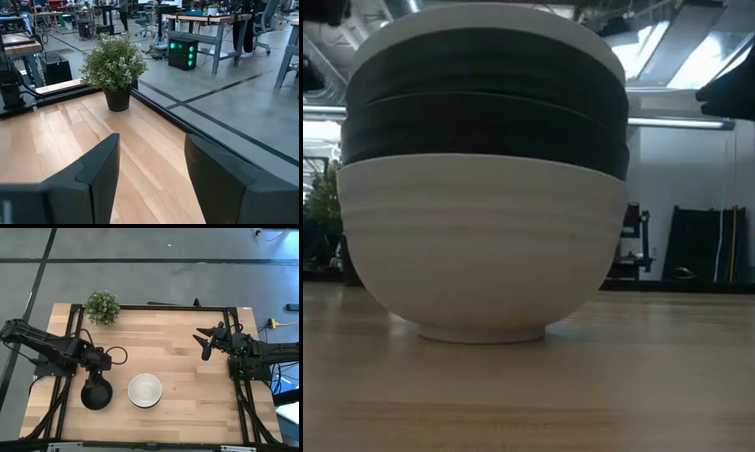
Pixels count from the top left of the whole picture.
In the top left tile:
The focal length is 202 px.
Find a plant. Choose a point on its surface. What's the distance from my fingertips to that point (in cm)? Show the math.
Where the fingertips would meet: pixel (152, 146), depth: about 10.9 cm
Plant: pixel (115, 68), depth: about 52.4 cm
Ahead = object depth - fingertip depth = 52.4 - 10.9 = 41.5 cm
Right of the fingertips: about -5.6 cm
Down from the fingertips: about -13.0 cm
Total distance = sqrt(ahead^2 + right^2 + down^2) = sqrt(41.5^2 + (-5.6)^2 + (-13.0)^2) = 43.8 cm
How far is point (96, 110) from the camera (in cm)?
63.9
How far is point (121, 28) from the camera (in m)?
5.469
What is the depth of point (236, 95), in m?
2.559
